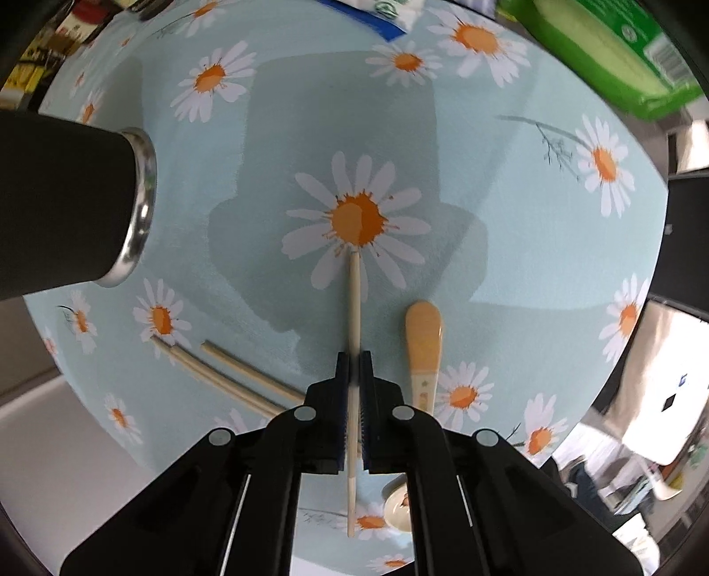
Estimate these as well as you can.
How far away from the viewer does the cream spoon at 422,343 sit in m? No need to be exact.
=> approx. 0.12 metres
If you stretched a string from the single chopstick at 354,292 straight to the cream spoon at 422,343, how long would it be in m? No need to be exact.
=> approx. 0.04 metres
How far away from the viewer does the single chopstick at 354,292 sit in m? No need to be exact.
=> approx. 0.12 metres
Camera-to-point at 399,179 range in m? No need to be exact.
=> approx. 0.11 metres
